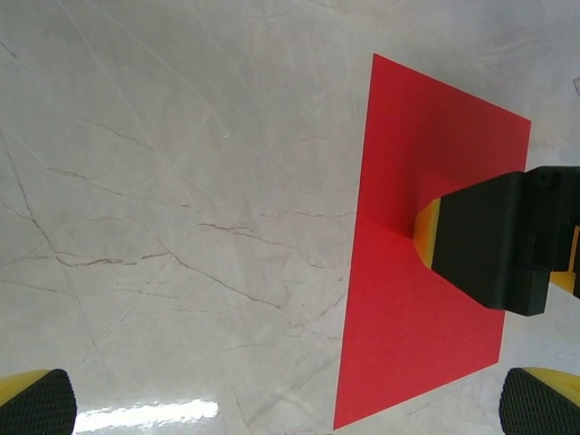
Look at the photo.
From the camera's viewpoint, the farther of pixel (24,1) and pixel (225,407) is pixel (225,407).
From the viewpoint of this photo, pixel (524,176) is 191 mm away.
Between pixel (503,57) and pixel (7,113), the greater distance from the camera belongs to pixel (503,57).
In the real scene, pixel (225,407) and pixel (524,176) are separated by 161 mm, point to point.
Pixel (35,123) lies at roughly 123 mm from the camera.
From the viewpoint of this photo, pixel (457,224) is 208 mm away.
